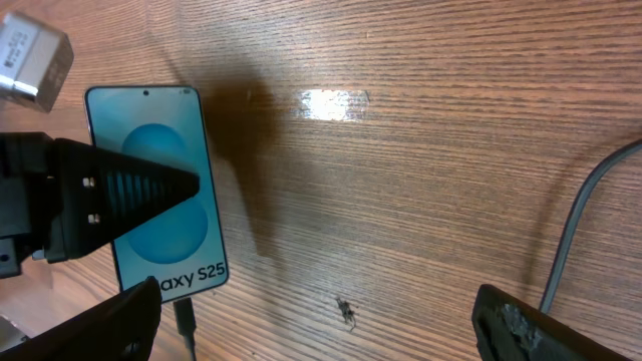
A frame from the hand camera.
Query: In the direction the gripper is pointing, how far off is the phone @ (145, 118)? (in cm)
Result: 11.5 cm
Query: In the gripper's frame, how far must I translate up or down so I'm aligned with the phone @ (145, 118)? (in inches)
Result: 1.0 in up
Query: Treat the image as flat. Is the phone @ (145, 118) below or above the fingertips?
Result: above
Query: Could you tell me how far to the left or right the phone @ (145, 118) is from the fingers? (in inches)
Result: 4.0 in to the left
